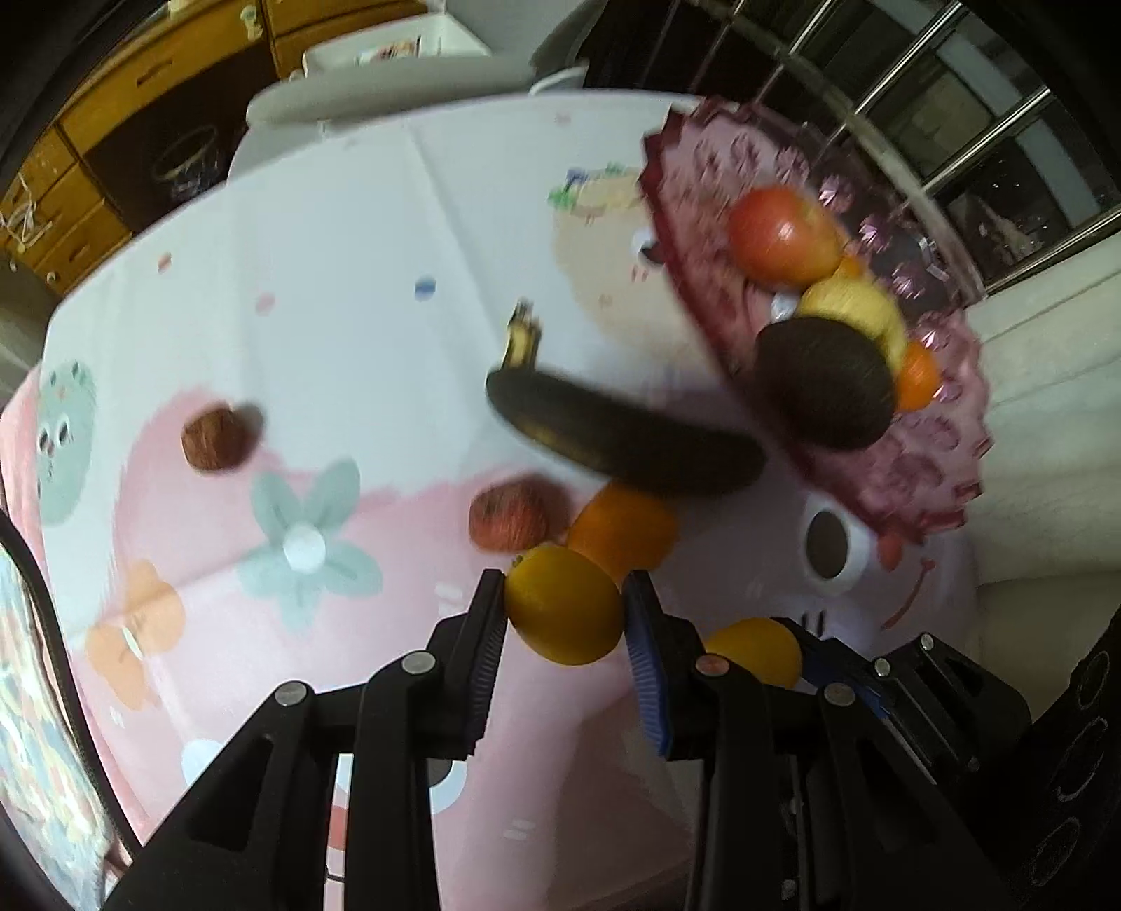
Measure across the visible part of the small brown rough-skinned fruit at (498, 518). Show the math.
Physical size ~ 3.1 cm
Endpoints: (468, 524), (547, 510)
Size in pixels = sqrt((547 - 468)**2 + (524 - 510)**2) = 80 px
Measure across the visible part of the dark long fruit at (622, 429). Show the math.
Physical size ~ 2.7 cm
Endpoints: (608, 475), (631, 404)
Size in pixels = sqrt((631 - 608)**2 + (475 - 404)**2) = 75 px
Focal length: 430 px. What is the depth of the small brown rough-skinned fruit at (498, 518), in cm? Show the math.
Depth = focal length * physical size / size in pixels = 430 * 3.1 / 80 = 16.7 cm
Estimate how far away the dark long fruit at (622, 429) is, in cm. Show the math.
Depth = focal length * physical size / size in pixels = 430 * 2.7 / 75 = 15.5 cm
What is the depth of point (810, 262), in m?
0.181
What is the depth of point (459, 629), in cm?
9.5
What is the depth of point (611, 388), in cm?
20.2
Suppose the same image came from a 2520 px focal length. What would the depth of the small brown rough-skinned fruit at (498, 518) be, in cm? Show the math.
Depth = focal length * physical size / size in pixels = 2520 * 3.1 / 80 = 97.7 cm
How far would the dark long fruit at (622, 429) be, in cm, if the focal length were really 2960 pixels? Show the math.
Depth = focal length * physical size / size in pixels = 2960 * 2.7 / 75 = 106.6 cm
